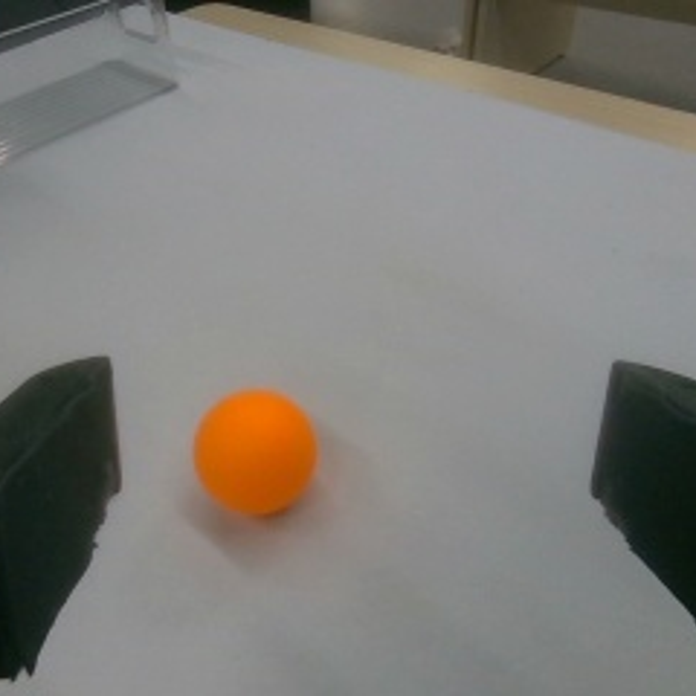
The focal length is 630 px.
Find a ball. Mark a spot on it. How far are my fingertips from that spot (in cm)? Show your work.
Where the fingertips would meet: pixel (347, 384), depth ~ 11.2 cm
Ball: pixel (256, 450), depth ~ 19.1 cm
Ahead = object depth - fingertip depth = 19.1 - 11.2 = 7.9 cm
Right of the fingertips ~ -2.1 cm
Down from the fingertips ~ 2.5 cm
Total distance = sqrt(ahead**2 + right**2 + down**2) = sqrt(7.9**2 + (-2.1)**2 + 2.5**2) = 8.5 cm
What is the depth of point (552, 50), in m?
2.026
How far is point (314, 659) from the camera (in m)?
0.178
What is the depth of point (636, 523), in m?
0.088
